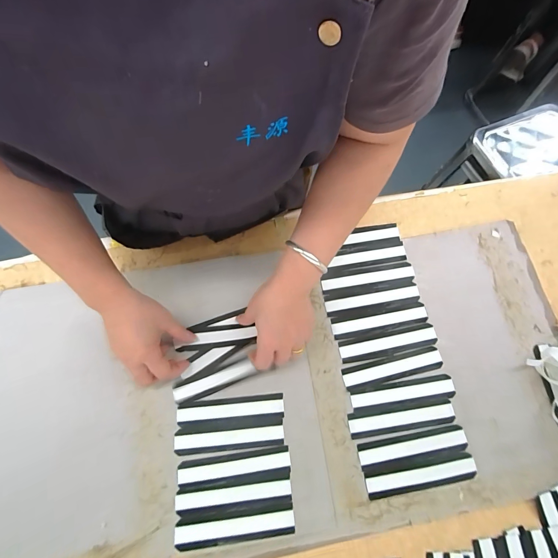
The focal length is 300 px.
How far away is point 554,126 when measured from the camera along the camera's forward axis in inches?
33.83

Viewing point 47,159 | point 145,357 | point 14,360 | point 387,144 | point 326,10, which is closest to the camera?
point 326,10

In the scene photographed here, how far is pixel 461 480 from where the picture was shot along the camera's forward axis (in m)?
0.378

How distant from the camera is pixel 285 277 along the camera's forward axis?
1.148ft

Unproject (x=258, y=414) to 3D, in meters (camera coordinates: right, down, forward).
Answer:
(-0.028, 0.182, 0.408)

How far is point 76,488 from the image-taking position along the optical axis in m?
0.379

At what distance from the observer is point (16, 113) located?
0.185m

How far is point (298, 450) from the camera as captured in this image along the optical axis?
15.23 inches

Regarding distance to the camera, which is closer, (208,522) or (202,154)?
(202,154)

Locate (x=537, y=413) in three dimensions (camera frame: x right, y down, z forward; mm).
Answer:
(338, 177, 399)

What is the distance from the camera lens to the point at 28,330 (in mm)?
443

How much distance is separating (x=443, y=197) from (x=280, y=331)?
0.364 m

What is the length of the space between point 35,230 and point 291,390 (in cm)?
34.5

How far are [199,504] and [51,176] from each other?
39.3cm

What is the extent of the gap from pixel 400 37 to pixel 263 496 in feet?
1.526

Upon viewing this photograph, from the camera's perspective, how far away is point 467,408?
401mm

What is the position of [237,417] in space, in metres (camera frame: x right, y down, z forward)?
(-0.055, 0.186, 0.409)

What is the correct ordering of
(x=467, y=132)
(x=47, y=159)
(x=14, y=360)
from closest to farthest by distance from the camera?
(x=47, y=159)
(x=14, y=360)
(x=467, y=132)

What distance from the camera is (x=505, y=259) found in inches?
18.21

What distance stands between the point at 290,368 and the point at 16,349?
1.287 feet

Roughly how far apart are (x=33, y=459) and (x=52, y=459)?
2.5cm

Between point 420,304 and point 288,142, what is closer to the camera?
point 288,142

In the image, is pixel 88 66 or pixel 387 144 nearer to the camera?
pixel 88 66
